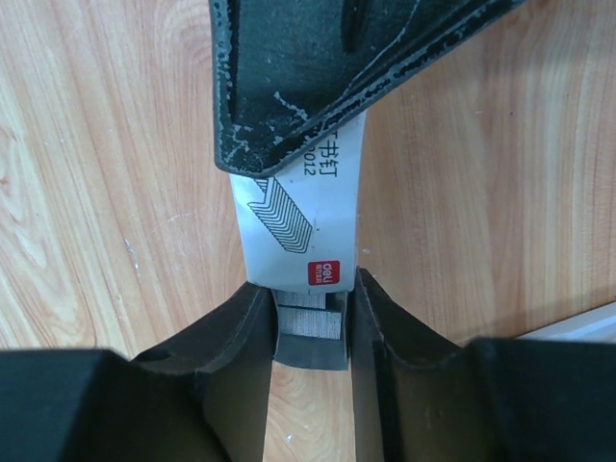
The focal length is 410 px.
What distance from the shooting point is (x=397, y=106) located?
146 mm

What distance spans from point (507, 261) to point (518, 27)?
0.087 meters

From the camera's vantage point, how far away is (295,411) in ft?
0.622

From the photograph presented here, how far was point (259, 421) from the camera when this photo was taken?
99 millimetres

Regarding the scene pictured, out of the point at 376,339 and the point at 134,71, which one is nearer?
the point at 376,339

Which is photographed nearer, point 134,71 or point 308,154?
point 308,154

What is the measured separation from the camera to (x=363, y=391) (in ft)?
0.276

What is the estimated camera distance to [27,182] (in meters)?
0.153

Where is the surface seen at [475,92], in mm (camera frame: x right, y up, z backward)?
(60, 49, -145)

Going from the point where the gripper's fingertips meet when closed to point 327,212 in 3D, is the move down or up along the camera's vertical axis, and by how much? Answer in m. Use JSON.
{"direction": "up", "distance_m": 0.022}

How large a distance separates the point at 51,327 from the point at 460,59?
19.2cm

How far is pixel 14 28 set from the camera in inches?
5.36

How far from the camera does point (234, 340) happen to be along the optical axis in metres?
0.083

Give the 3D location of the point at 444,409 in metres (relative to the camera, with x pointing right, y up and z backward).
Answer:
(0.014, -0.019, -0.043)

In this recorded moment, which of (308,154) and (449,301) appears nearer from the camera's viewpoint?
(308,154)

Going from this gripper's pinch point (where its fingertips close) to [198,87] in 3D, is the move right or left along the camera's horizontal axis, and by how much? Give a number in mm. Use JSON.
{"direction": "left", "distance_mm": 33}

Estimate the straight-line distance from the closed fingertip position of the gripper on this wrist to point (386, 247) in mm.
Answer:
40

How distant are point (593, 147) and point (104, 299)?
7.87 inches

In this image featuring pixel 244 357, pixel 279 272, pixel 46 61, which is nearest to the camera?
pixel 244 357

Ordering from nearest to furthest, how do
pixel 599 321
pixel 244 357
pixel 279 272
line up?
1. pixel 244 357
2. pixel 279 272
3. pixel 599 321

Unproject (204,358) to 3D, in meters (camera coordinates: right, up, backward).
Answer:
(-0.018, -0.022, -0.072)

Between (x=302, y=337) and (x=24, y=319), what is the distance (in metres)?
0.126

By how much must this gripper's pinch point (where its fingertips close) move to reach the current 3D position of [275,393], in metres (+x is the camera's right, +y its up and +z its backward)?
(-0.010, -0.056, -0.037)

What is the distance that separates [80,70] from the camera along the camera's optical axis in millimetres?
141

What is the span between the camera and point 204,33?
0.138 meters

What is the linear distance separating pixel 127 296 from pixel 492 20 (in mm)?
160

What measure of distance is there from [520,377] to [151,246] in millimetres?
152
